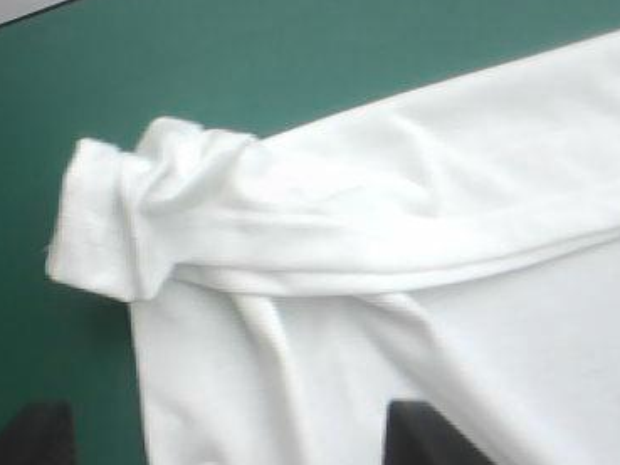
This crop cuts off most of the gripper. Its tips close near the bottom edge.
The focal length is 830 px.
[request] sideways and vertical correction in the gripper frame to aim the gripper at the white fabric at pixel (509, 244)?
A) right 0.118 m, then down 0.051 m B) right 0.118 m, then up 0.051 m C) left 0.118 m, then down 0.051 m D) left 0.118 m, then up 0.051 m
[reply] A
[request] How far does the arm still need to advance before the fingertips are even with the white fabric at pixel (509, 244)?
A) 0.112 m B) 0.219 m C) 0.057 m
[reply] B
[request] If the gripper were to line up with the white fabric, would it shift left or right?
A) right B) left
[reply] A
